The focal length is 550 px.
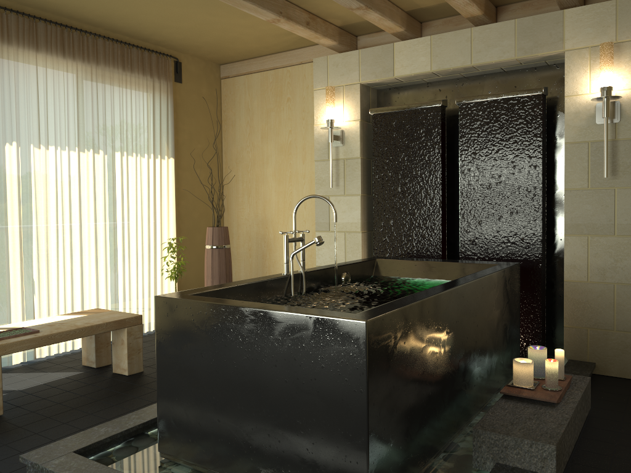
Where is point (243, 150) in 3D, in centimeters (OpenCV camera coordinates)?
(-74, -80, 566)

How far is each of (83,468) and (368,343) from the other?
4.35ft

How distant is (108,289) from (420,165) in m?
2.78

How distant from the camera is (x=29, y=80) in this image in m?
4.05

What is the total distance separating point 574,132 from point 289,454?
9.31 ft

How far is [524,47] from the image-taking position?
379cm

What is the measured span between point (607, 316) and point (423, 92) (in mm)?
2204

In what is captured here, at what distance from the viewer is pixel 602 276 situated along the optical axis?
3576mm

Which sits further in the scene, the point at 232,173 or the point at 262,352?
the point at 232,173

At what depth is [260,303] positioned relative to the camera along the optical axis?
7.17 ft

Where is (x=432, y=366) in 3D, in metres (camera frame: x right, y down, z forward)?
(0.50, 0.59, 2.34)

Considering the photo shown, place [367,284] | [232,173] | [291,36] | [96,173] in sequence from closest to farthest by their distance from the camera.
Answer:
[367,284]
[96,173]
[291,36]
[232,173]

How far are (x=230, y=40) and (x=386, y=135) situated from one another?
1.75 m

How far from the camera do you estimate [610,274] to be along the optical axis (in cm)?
355

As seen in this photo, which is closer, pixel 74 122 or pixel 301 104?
pixel 74 122

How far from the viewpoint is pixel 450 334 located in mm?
2516

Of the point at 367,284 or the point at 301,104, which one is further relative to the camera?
the point at 301,104

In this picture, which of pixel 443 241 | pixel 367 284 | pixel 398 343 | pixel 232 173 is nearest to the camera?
pixel 398 343

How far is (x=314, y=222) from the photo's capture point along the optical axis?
520 cm

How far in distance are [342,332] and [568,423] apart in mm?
1186

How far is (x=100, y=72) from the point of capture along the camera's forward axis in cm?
455

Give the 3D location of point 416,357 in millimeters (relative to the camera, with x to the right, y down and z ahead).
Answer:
(403, 517, 2185)

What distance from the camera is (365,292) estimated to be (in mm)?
3166
